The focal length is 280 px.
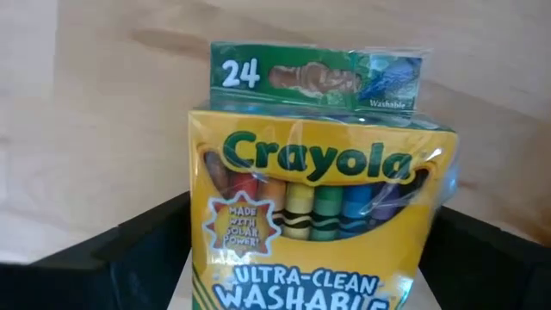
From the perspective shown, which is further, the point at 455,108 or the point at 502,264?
the point at 455,108

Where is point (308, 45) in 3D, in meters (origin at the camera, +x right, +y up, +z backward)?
(0.012, 0.038, -0.096)

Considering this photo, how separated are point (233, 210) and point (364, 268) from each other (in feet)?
0.135

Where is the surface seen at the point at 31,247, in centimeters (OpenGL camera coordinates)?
(-11.6, -4.4, -13.2)

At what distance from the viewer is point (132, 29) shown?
0.095m

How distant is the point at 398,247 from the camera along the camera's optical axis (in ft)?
0.258

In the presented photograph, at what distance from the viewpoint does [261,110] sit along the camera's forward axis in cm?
7.4

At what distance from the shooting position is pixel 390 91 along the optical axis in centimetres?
8.0

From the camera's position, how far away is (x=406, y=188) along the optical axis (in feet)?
0.242

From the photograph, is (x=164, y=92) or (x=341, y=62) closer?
(x=341, y=62)

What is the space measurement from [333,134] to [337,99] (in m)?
0.016

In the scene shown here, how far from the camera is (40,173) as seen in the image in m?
0.117

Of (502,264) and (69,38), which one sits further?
(69,38)

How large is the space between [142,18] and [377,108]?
0.083m

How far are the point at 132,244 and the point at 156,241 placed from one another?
0.035ft

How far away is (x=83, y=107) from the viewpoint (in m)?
0.106

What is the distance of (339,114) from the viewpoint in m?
0.076
